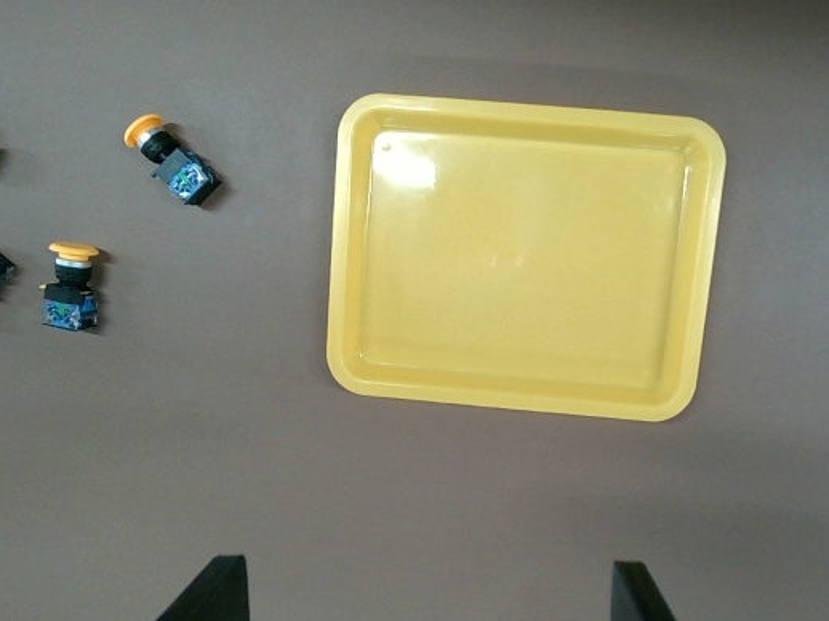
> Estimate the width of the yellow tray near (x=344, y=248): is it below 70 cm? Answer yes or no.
Yes.
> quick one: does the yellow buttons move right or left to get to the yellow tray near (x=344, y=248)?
Right.
